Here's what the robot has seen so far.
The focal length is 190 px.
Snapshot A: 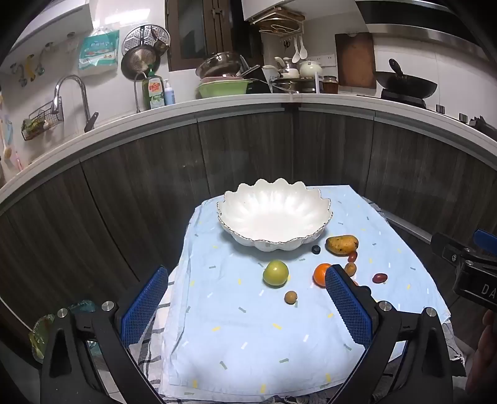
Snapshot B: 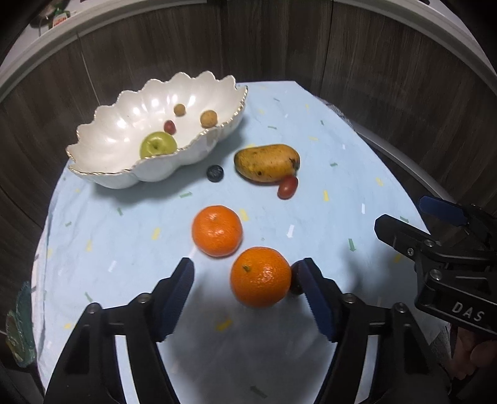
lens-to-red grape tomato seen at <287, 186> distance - 19.9 cm.
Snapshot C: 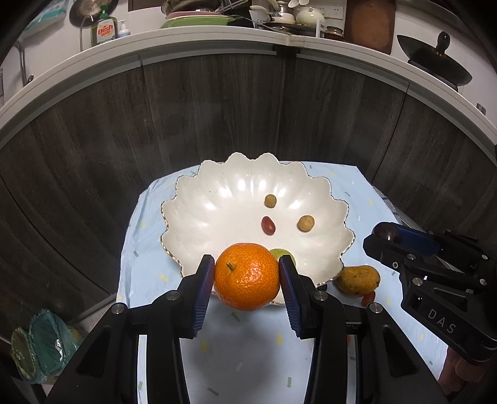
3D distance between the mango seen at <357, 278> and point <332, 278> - 7.1 cm.
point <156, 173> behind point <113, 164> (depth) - 9.7 cm.
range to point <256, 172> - 36.3 cm.
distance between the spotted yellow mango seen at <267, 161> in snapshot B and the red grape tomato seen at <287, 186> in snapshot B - 3.3 cm.
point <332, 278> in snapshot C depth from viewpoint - 19.7 cm.
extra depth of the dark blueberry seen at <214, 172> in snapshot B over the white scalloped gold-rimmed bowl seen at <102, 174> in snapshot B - 7.3 cm.
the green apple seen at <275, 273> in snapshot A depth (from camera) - 31.9 cm.
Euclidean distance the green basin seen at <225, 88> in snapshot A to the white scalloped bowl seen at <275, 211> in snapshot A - 70.5 cm.
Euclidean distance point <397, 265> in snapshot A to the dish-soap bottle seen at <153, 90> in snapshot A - 117.2 cm.
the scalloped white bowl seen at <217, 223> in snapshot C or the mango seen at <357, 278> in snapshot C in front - The mango.
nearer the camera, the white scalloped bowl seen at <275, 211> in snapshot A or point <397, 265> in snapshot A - Point <397, 265> in snapshot A.
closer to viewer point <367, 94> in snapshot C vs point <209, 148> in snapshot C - Point <367, 94> in snapshot C.
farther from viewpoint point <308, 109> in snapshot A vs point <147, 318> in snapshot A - Point <308, 109> in snapshot A.
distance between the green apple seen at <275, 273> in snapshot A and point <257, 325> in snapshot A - 9.8 cm.
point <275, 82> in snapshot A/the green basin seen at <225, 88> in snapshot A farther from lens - Point <275, 82> in snapshot A.
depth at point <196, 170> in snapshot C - 42.6 cm.
